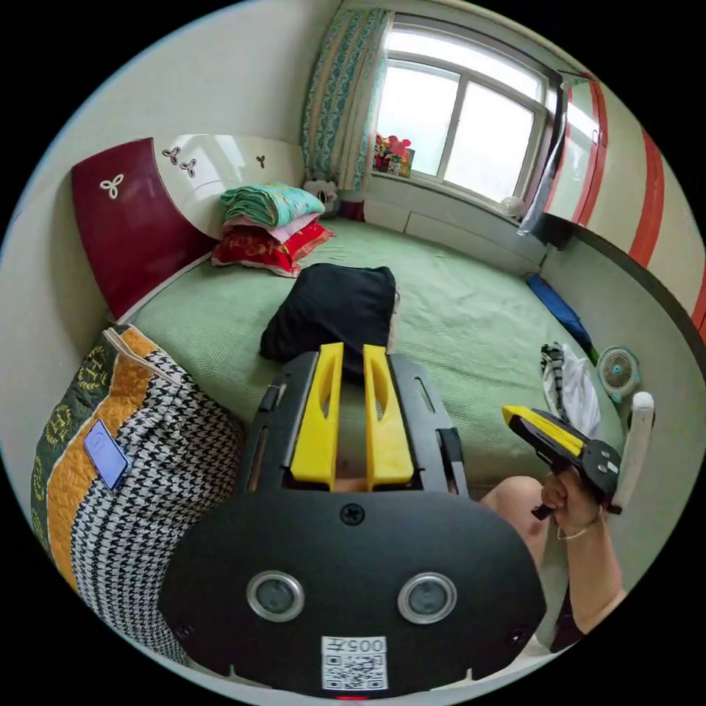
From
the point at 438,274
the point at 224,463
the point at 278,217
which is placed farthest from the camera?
the point at 438,274

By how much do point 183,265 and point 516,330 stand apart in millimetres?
1502

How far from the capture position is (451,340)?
25.96 inches

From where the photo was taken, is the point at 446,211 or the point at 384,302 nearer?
the point at 384,302

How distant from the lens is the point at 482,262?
147.3 cm

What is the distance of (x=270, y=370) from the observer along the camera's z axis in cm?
47.8

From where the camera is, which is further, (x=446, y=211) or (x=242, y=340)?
(x=446, y=211)

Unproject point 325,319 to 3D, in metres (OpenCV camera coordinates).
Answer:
(-0.080, -0.103, 0.498)

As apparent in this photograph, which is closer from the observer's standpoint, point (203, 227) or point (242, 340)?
point (242, 340)

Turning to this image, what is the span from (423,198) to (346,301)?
1.536m

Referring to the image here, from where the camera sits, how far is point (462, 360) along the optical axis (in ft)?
1.983

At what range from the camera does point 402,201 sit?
1403mm

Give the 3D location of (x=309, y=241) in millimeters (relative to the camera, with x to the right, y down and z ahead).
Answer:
(-255, -635, 973)

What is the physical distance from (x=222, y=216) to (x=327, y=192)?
946 mm

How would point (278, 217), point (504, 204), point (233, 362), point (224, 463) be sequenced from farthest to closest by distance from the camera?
point (504, 204), point (278, 217), point (224, 463), point (233, 362)

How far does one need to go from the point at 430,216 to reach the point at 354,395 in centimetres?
173.5

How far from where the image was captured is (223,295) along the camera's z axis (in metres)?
0.628

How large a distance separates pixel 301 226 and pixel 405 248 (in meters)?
0.732

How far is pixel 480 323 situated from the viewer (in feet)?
2.512

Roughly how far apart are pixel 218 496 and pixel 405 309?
3.014 ft

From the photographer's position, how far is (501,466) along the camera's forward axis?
43.0 centimetres

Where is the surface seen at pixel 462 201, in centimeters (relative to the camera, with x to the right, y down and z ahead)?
(86.3, -132.2, 127.7)

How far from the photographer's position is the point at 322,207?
103.2 cm
